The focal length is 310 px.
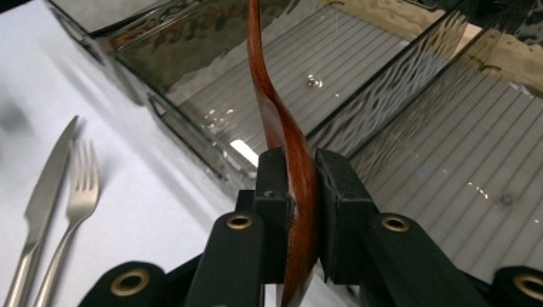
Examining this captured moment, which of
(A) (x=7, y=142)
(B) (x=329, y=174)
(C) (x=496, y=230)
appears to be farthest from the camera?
(A) (x=7, y=142)

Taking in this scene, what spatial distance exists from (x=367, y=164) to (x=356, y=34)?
19.4 cm

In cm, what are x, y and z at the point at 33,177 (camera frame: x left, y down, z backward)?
(20.0, 2.0, -25.7)

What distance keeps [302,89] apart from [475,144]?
14.7 cm

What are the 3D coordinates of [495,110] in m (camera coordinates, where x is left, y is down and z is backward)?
(-0.185, -0.036, -0.257)

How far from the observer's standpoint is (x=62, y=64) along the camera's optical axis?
340mm

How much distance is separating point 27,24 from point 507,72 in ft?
1.798

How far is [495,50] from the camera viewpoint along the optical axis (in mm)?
276

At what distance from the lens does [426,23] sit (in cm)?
30.0

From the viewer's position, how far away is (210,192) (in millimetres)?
235

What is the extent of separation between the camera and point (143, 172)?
0.820 feet

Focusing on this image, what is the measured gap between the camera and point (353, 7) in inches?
13.62

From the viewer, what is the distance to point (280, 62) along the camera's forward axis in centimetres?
31.2

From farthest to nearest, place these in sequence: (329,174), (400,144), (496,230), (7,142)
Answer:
(7,142), (400,144), (496,230), (329,174)

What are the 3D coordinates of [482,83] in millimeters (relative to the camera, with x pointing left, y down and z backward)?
(-187, -62, -275)

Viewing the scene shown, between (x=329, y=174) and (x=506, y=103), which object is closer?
(x=329, y=174)

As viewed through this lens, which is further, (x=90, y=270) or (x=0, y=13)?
(x=0, y=13)

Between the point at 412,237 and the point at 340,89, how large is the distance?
0.767ft

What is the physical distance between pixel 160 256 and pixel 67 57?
27.4 cm

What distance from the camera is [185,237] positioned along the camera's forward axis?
216mm

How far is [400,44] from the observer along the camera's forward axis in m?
0.312

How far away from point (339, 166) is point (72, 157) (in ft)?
0.841

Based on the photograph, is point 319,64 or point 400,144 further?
point 319,64
